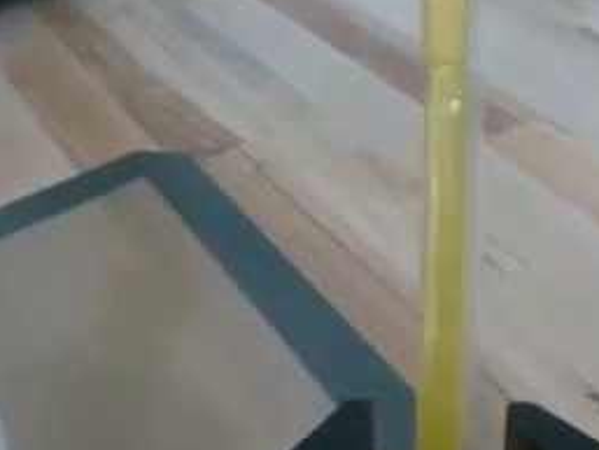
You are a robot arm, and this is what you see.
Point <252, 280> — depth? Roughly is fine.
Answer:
33cm
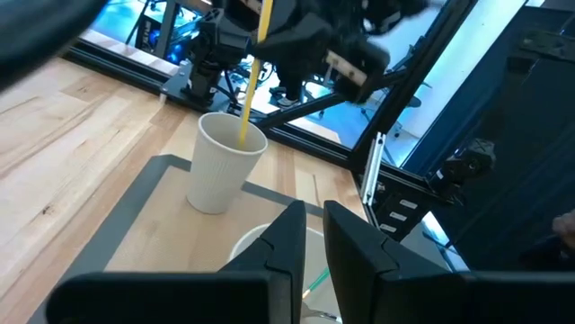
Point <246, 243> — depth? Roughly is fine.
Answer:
28cm
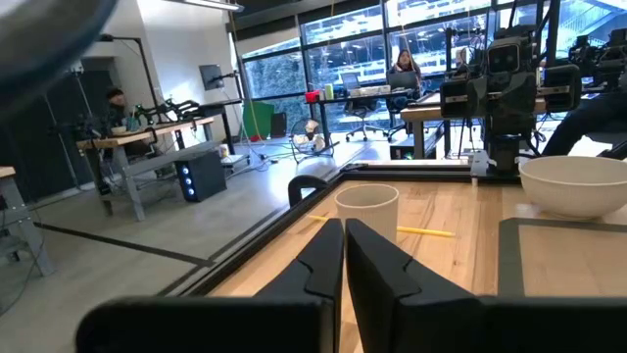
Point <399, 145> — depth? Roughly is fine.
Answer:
293cm
